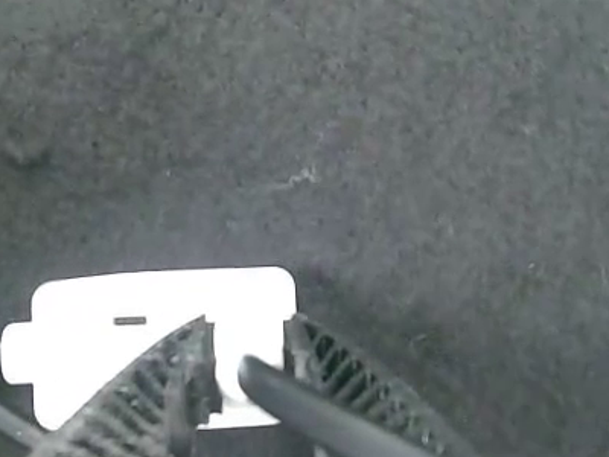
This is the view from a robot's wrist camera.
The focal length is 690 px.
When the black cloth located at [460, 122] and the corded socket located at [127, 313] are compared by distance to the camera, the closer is the corded socket.
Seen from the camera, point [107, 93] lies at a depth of 14.7cm.
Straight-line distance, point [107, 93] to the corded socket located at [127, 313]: 4.9cm.
